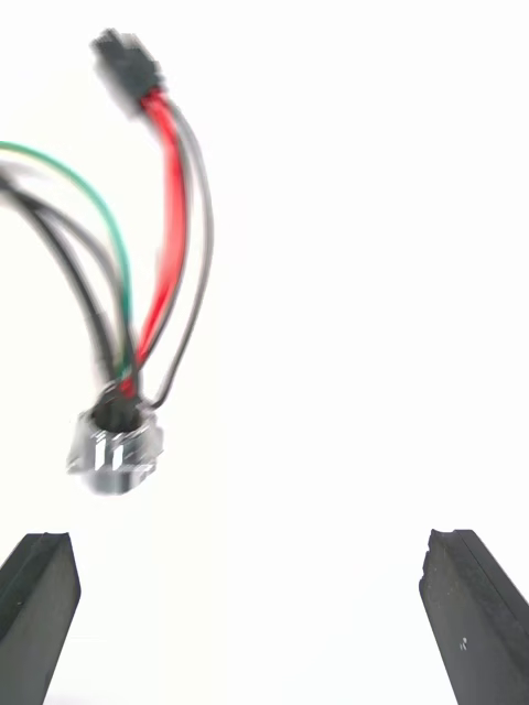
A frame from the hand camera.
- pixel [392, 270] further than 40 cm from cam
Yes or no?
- No
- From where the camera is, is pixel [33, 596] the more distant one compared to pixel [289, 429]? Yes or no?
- No
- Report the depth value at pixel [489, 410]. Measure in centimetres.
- 21.0 cm or so.
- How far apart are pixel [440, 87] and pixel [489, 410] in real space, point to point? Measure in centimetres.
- About 14.9 cm, straight-line.
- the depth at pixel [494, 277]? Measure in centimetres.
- Approximately 20.0 cm.
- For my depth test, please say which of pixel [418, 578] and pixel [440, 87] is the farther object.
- It would be pixel [418, 578].
